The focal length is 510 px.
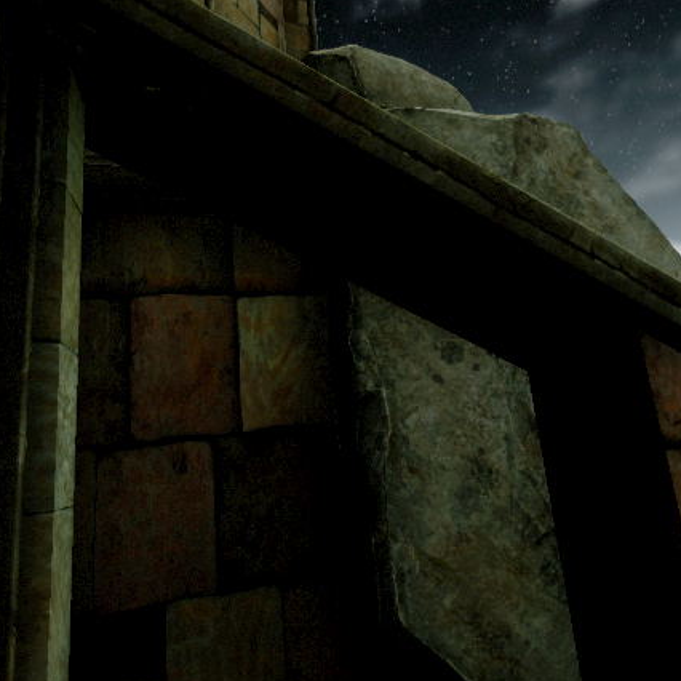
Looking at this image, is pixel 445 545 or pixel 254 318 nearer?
pixel 445 545

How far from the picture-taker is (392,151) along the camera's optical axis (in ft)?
5.55

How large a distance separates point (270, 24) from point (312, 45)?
588 millimetres

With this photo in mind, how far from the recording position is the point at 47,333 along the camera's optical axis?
1631 mm

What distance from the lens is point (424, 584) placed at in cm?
365

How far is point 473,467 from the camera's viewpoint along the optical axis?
380 centimetres

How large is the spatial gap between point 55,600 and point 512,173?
14.1ft

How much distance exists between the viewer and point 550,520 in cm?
376

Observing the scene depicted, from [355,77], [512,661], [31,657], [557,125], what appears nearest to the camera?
[31,657]

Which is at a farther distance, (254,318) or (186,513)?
(254,318)

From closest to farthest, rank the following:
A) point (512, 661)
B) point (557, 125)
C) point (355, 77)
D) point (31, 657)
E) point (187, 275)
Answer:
1. point (31, 657)
2. point (512, 661)
3. point (187, 275)
4. point (557, 125)
5. point (355, 77)

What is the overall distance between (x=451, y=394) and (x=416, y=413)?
315 millimetres

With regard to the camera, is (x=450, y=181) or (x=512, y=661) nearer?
(x=450, y=181)

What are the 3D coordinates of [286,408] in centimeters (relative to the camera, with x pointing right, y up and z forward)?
(-43, -56, 431)

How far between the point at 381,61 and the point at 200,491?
5.14 meters

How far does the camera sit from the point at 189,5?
1638mm

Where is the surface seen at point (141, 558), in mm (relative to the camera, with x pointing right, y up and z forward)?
(-1414, -1562, 3834)

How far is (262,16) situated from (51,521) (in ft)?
21.9

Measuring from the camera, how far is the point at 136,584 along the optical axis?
3790 millimetres

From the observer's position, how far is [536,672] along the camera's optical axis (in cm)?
358

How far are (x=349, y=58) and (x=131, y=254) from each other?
345 centimetres

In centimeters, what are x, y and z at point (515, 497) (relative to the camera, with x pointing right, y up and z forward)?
(132, -117, 376)

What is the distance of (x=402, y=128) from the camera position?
1.72 m
